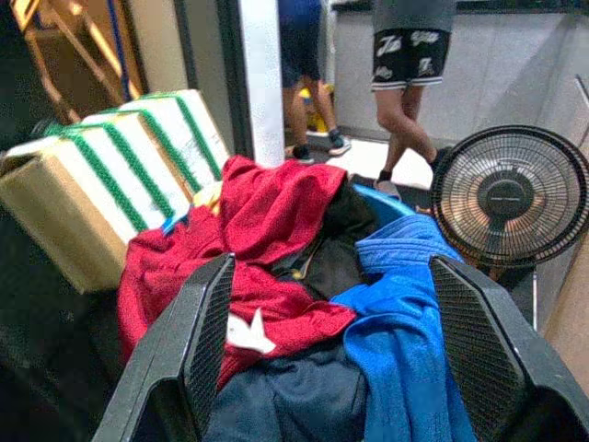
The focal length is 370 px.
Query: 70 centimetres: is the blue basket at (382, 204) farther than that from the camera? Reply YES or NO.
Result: NO
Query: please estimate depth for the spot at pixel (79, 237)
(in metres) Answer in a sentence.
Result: Relative to the camera, the spot at pixel (79, 237) sits at a depth of 0.376 metres.
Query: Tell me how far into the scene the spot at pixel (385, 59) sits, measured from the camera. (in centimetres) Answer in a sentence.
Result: The camera is separated from the spot at pixel (385, 59) by 133.6 centimetres.
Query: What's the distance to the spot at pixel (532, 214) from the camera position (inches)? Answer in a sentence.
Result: The depth of the spot at pixel (532, 214) is 32.8 inches.
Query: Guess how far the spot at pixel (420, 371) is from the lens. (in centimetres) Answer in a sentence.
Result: Looking through the camera, the spot at pixel (420, 371) is about 23.5 centimetres away.
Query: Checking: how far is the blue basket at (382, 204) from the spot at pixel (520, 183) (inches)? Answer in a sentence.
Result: From the blue basket at (382, 204) to the spot at pixel (520, 183) it is 22.7 inches.
